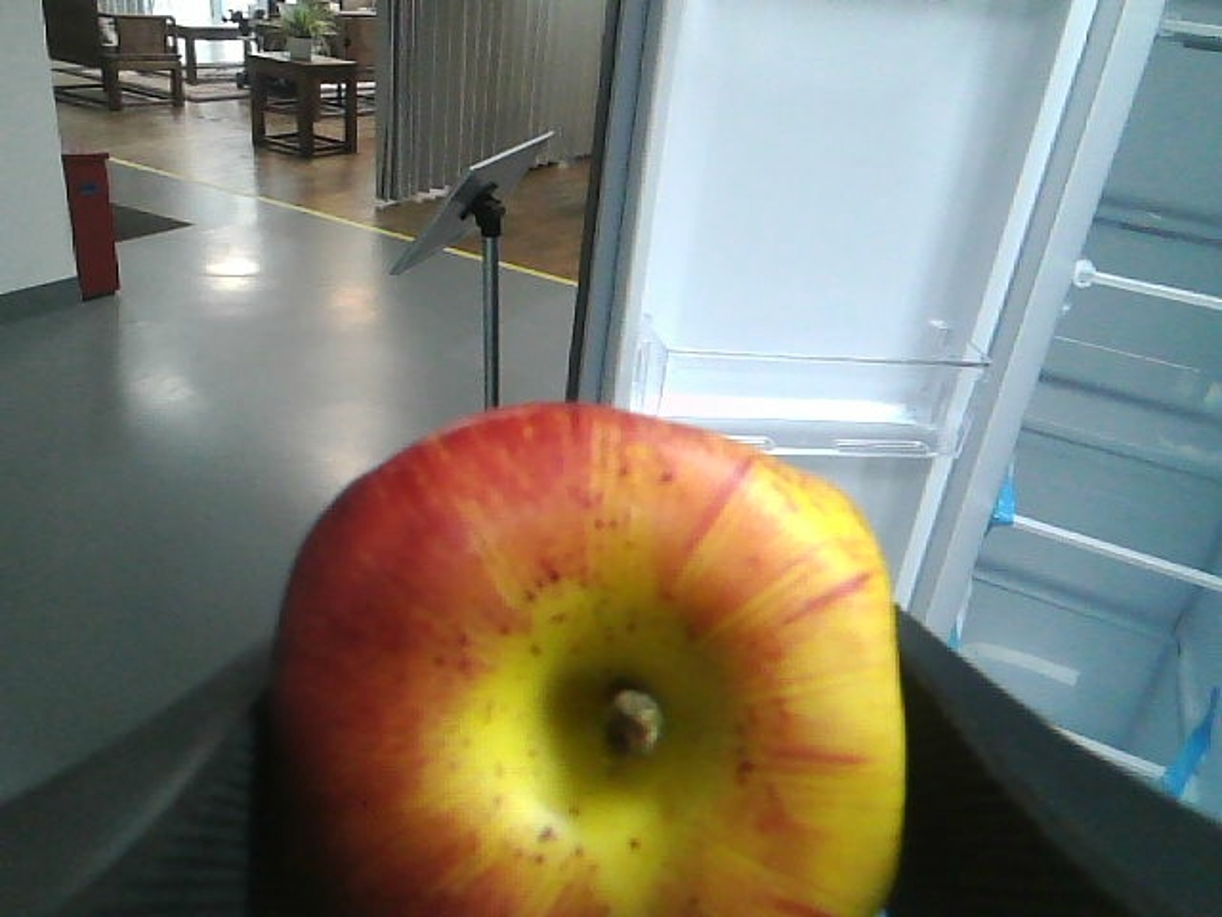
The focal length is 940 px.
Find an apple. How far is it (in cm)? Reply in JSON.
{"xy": [587, 673], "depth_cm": 9.2}
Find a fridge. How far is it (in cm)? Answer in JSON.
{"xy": [905, 237], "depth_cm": 76.1}
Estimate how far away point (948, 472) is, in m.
0.845
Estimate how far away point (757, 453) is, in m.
0.099
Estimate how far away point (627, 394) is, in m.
0.759
